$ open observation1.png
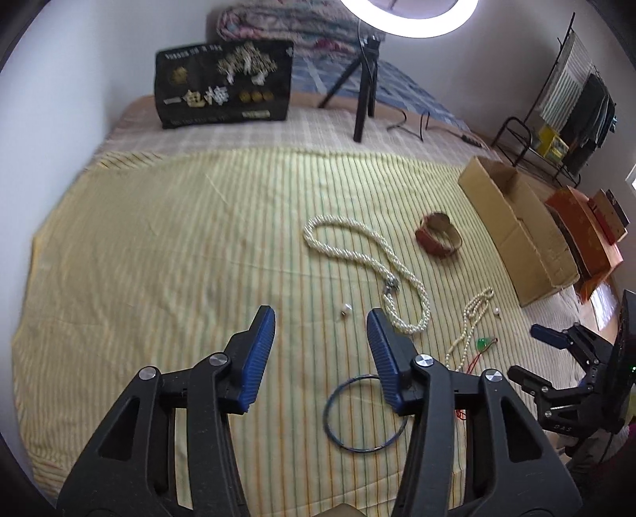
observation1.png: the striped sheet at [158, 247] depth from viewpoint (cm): 21
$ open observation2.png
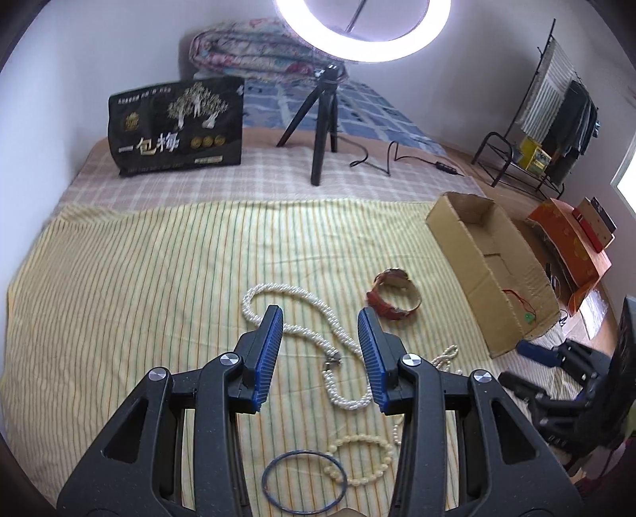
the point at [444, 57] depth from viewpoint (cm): 115
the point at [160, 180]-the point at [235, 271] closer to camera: point at [235, 271]
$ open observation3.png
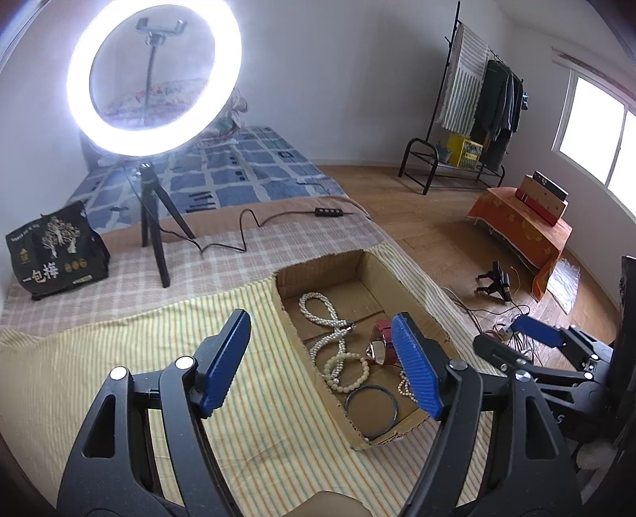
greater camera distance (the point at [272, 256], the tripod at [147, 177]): point at [272, 256]
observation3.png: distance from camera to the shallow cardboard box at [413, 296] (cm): 33
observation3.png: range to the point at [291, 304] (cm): 36
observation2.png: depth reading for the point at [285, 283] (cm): 26
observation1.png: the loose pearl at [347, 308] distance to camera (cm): 21
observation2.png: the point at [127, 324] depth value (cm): 18
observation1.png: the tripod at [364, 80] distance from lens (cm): 34
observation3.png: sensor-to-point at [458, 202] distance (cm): 176
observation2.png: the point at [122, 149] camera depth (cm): 27
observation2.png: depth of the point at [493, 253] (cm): 37
